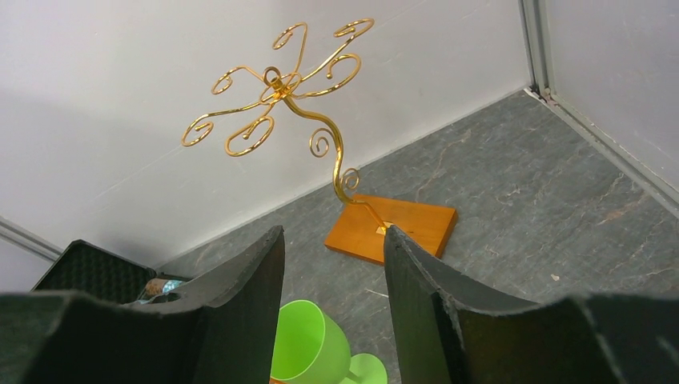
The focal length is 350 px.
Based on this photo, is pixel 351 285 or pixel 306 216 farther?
pixel 306 216

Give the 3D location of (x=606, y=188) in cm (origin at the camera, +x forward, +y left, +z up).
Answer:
(46.3, -36.3, 0.6)

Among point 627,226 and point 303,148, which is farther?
point 303,148

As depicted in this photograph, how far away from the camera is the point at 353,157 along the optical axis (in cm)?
76.7

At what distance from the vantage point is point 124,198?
80.1 centimetres

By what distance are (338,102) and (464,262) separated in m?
0.383

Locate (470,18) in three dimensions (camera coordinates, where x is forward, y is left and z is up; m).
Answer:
(0.600, -0.232, 0.305)

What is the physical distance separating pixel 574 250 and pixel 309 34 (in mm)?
520

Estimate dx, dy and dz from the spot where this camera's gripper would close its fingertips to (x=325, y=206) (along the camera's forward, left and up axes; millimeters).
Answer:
(582, 24, -12)

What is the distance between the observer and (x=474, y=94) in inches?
27.28

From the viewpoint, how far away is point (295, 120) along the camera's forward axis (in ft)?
2.310

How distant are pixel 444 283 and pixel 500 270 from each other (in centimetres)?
43.4

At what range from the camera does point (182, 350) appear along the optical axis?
0.054m

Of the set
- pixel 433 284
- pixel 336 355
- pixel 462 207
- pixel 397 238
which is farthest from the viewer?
pixel 462 207

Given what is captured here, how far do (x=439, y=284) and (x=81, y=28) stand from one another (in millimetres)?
715

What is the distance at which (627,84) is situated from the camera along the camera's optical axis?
45.3 centimetres

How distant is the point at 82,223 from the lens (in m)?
0.841

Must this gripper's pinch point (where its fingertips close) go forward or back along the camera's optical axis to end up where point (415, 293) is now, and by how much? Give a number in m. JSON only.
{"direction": "back", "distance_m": 0.061}

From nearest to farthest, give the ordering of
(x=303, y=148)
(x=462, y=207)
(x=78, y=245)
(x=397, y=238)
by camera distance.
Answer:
(x=397, y=238) → (x=462, y=207) → (x=303, y=148) → (x=78, y=245)

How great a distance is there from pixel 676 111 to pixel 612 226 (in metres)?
0.146

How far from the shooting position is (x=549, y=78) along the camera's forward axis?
649 mm

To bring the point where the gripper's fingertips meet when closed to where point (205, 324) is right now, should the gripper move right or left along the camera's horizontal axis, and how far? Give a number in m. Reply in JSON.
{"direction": "left", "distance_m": 0.021}

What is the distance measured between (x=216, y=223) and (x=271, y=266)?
812mm

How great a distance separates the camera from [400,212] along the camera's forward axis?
0.590m

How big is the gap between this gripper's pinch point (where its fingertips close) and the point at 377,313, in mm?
404

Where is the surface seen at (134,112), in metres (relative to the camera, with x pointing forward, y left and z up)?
(0.665, 0.392, 0.156)

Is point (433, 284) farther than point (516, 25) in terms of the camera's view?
No
